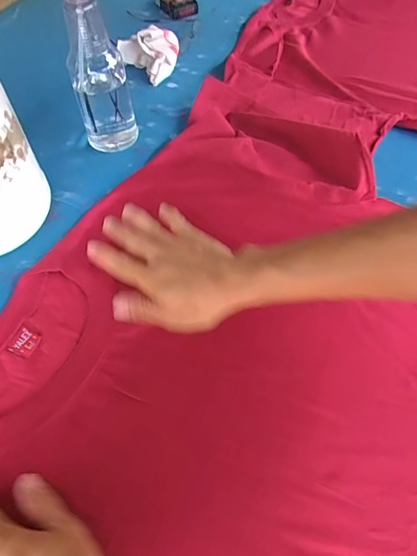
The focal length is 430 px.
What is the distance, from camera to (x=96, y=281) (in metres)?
0.451

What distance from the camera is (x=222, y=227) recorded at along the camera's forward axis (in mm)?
496

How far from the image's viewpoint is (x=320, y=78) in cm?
64.9

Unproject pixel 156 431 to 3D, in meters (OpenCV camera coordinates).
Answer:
(-0.043, 0.127, 0.362)

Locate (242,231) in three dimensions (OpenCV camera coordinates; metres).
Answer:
(0.038, -0.053, 0.493)

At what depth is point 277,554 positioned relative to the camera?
1.019 ft

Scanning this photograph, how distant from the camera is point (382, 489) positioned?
329mm

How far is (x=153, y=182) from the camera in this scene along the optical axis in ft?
1.746

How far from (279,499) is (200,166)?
14.63 inches

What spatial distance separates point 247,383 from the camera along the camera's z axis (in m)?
0.381

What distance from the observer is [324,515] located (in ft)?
1.059

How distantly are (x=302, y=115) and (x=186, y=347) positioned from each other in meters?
0.388

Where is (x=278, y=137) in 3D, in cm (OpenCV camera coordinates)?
(8.9, -17.8, 55.2)

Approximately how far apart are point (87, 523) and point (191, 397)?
0.401 ft

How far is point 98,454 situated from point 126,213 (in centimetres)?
24.6

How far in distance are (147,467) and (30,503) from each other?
3.52 inches

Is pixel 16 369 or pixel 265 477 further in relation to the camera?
pixel 16 369

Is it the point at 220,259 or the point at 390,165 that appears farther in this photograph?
the point at 390,165

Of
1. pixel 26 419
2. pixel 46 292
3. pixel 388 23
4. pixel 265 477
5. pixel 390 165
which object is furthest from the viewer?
pixel 388 23

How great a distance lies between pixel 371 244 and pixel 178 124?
0.383m

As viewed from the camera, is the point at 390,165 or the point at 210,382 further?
the point at 390,165

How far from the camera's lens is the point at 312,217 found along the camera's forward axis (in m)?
0.493

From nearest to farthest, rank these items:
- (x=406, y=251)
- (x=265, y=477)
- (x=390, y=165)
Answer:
(x=406, y=251) → (x=265, y=477) → (x=390, y=165)
